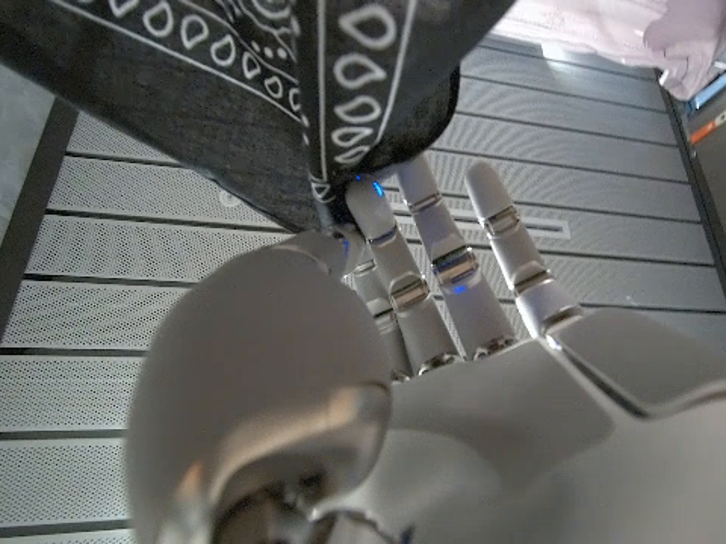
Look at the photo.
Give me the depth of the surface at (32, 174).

The surface at (32, 174) sits about 1.189 meters away.

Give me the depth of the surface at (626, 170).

The surface at (626, 170) sits about 1.458 meters away.

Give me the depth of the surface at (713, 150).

The surface at (713, 150) sits about 1.377 meters away.

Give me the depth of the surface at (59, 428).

The surface at (59, 428) sits about 0.960 meters away.

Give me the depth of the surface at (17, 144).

The surface at (17, 144) sits about 1.152 meters away.

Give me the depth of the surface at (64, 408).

The surface at (64, 408) sits about 0.977 meters away.

